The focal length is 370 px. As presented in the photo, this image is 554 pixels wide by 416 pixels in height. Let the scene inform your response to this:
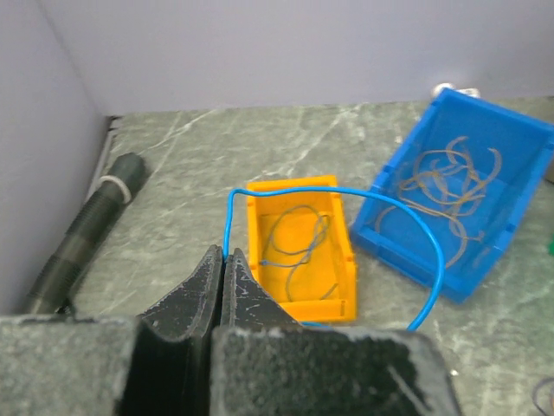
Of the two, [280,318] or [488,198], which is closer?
[280,318]

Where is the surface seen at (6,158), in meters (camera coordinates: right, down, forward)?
(-0.360, -0.066, 0.463)

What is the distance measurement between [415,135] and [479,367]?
0.936 feet

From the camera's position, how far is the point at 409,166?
561 mm

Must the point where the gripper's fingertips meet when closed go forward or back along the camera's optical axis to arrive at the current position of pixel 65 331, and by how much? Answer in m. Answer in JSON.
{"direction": "back", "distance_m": 0.116}

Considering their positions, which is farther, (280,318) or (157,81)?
(157,81)

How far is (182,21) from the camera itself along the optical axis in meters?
0.567

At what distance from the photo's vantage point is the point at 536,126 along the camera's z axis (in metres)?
0.494

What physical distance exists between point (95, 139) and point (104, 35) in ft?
0.644

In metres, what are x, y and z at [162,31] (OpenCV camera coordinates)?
(-0.183, -0.280, 0.580)

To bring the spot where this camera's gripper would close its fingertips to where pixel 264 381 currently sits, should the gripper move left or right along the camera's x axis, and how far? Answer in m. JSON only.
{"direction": "right", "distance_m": 0.018}

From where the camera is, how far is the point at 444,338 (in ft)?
1.529

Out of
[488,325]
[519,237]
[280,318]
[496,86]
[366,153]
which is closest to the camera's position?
[280,318]

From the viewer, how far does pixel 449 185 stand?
0.573 m

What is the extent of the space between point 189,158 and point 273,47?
228mm

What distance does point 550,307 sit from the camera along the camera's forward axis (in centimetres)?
48.3

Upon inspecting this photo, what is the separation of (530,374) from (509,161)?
0.276 m

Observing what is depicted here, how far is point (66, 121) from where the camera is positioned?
600 mm

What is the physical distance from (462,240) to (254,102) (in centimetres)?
41.3

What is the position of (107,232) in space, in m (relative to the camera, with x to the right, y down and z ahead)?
(-0.265, 0.039, 0.562)

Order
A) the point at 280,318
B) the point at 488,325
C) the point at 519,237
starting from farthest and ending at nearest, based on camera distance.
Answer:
the point at 519,237, the point at 488,325, the point at 280,318

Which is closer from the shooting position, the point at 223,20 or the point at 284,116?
the point at 223,20

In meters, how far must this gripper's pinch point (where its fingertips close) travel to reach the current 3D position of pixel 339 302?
0.327

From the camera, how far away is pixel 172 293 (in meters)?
0.094

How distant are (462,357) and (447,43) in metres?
0.457

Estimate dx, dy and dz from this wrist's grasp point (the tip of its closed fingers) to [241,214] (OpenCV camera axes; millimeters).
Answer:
(-37, -8, 423)

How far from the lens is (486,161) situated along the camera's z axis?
0.569 m
